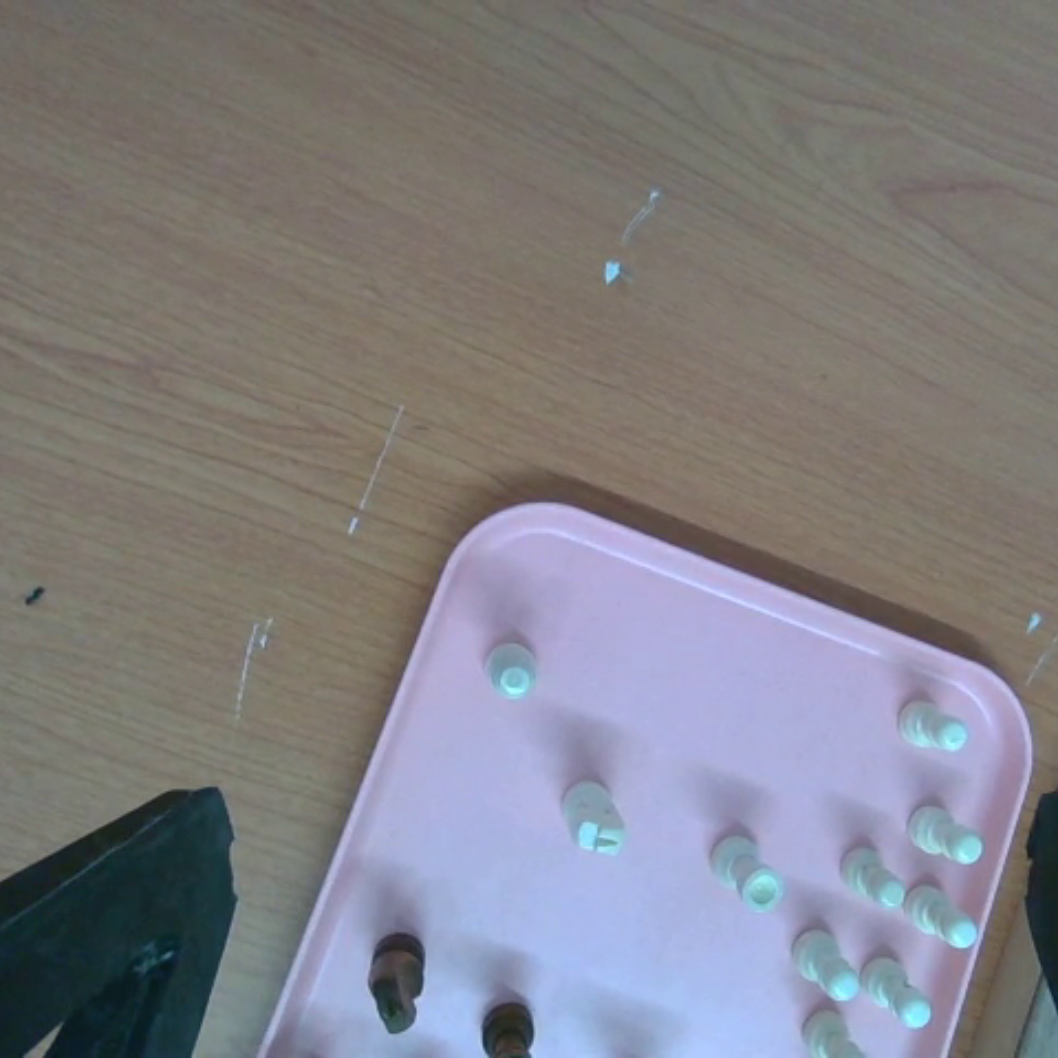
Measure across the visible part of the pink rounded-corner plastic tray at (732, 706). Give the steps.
Physical span: about 21.9 cm
Opposite edges: (372, 763), (965, 989)
Span in the image = sqrt((965 - 372)^2 + (989 - 763)^2) = 635 px
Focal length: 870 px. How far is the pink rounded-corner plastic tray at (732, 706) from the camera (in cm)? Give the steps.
Distance = focal length * physical span / span in the image = 870 * 21.9 / 635 = 30.0 cm
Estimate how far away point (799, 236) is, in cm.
32.0
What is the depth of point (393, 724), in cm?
27.9
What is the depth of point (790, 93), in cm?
32.3
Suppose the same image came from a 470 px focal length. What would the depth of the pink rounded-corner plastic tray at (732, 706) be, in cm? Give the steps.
Distance = focal length * physical span / span in the image = 470 * 21.9 / 635 = 16.2 cm
